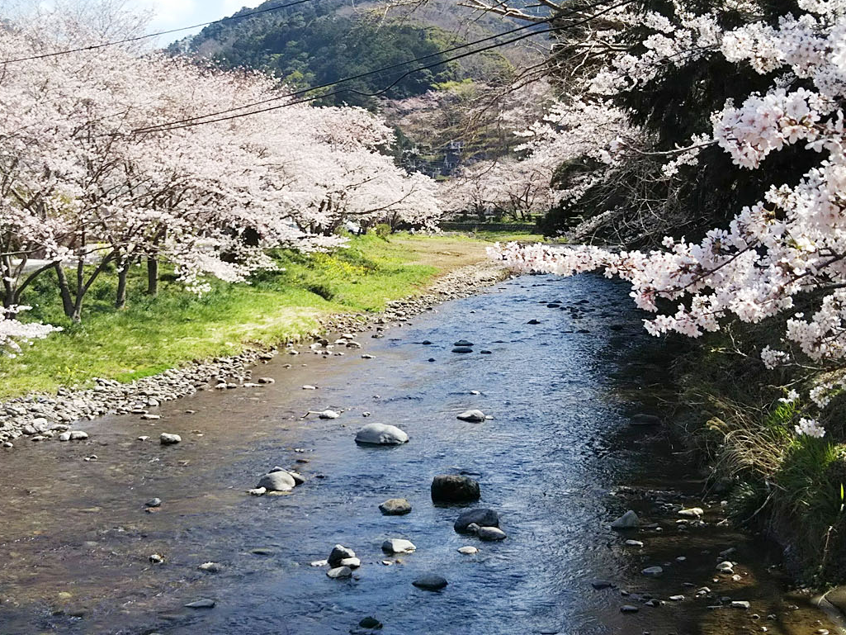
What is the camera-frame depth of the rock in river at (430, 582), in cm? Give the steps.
Opposite edges: (413, 580), (448, 584)
Physical size across the view ≈ 28.1 cm
Size in the image = sqrt((448 - 413)^2 + (584 - 580)^2) = 35 px
Focal length ≈ 860 px
Distance = focal length * physical size / size in the image = 860 * 28.1 / 35 = 690.5 cm
